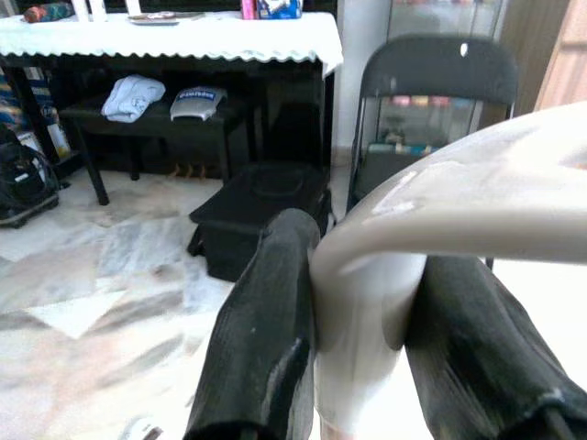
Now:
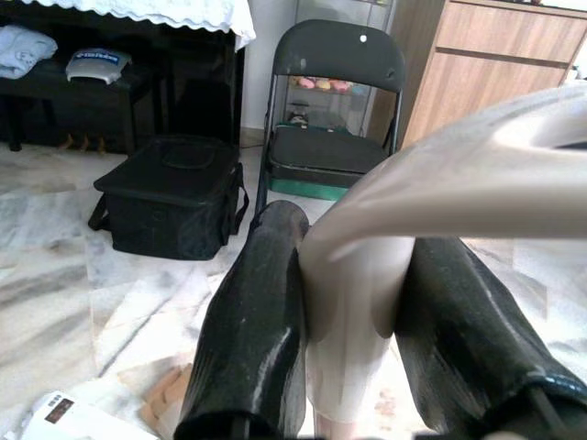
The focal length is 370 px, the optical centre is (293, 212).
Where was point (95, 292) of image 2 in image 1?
[189, 318]
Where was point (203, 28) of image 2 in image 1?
[290, 59]
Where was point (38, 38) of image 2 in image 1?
[150, 84]
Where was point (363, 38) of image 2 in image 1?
[464, 49]
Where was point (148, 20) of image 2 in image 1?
[239, 57]
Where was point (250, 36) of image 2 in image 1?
[337, 61]
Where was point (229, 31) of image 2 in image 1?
[316, 60]
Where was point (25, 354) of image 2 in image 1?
[128, 375]
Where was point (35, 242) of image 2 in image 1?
[143, 266]
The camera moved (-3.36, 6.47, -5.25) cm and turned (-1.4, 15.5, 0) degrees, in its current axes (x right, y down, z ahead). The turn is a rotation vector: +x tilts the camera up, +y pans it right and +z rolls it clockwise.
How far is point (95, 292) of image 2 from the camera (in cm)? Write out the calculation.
Match in image 1: (189, 318)
Lens distortion: small
With the camera's turn undone = (189, 318) rotated by (1.4, -15.5, 0) degrees = (70, 321)
Shift in y = 321 − 292 = 29 px
Pixels from centre = 321 − 212 = 109 px
Depth = (focal length × move down − pixels from centre × move ahead) ÷ shift = (370 × 6.47 − 109 × (-5.25)) ÷ 29 = (2393.9 − (-572.25)) ÷ 29 = 2966.15 ÷ 29 = 102.3 cm
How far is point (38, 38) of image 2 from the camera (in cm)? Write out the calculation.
Match in image 1: (150, 84)
Lens distortion: small
With the camera's turn undone = (150, 84) rotated by (1.4, -15.5, 0) degrees = (16, 52)
Shift in x = 16 − 38 = -22 px
Pixels from centre = 16 − 293 = -277 px
Depth = (focal length × move right − pixels from centre × move ahead) ÷ shift = (370 × (-3.36) − (-277) × (-5.25)) ÷ (-22) = (-1243.2 − 1454.25) ÷ (-22) = -2697.45 ÷ (-22) = 122.6 cm
